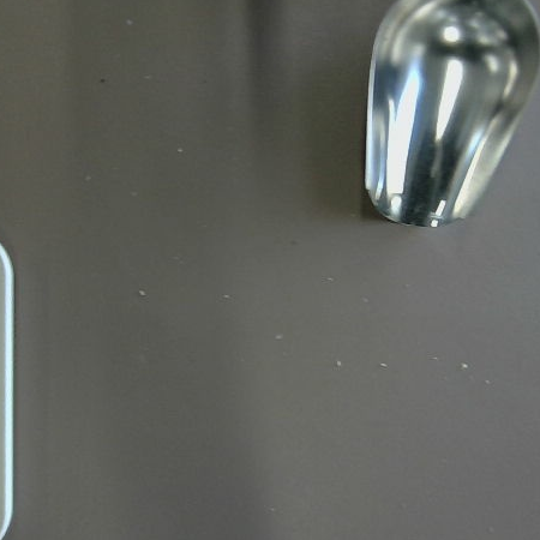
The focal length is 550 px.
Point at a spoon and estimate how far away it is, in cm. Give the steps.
Location: (455, 58)
Endpoints: (369, 99), (521, 110)
Size in the image = √((521 − 369)² + (110 − 99)²) = 152 px
Real size ≈ 9.3 cm
Depth = focal length × real size / size in the image = 550 × 9.3 / 152 = 33.7 cm
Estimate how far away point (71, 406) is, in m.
0.37
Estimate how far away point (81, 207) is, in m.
0.37
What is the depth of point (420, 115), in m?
0.34
